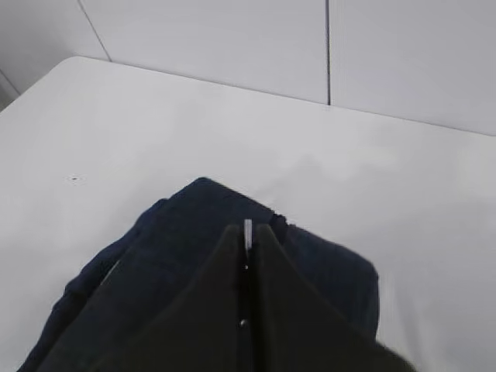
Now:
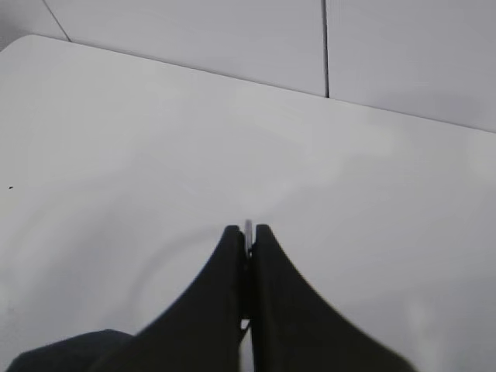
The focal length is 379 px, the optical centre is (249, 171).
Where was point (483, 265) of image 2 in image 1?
[448, 222]
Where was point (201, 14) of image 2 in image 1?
[229, 40]
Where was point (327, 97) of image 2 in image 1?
[328, 104]
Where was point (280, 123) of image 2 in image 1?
[292, 125]
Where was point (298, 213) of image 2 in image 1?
[309, 191]
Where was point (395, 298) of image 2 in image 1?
[383, 247]
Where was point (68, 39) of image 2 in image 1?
[109, 60]
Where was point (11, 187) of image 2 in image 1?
[75, 179]
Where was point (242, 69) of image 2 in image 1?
[259, 83]
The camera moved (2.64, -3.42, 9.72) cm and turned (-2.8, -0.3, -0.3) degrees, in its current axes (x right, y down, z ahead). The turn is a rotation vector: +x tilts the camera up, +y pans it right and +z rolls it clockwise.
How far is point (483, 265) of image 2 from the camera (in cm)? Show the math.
Match in image 1: (448, 222)
Lens distortion: small
With the camera's turn undone = (448, 222) rotated by (2.8, 0.3, 0.3) degrees = (449, 204)
Disparity in y = 204 - 265 = -61 px
Pixels from centre = 204 - 171 = 33 px
Depth = (focal length * move down - pixels from centre * move ahead) / disparity = (379 * (-3.42) - 33 * 9.72) / (-61) = (-1296.18 - 320.76) / (-61) = -1616.94 / (-61) = 26.5 cm
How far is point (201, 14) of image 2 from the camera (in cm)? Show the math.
Match in image 1: (229, 40)
Lens distortion: small
With the camera's turn undone = (229, 40) rotated by (2.8, 0.3, 0.3) degrees = (231, 19)
Disparity in x = 231 - 201 = 30 px
Pixels from centre = 231 - 249 = -18 px
Depth = (focal length * move right - pixels from centre * move ahead) / disparity = (379 * 2.64 - (-18) * 9.72) / 30 = (1000.56 - (-174.96)) / 30 = 1175.52 / 30 = 39.2 cm
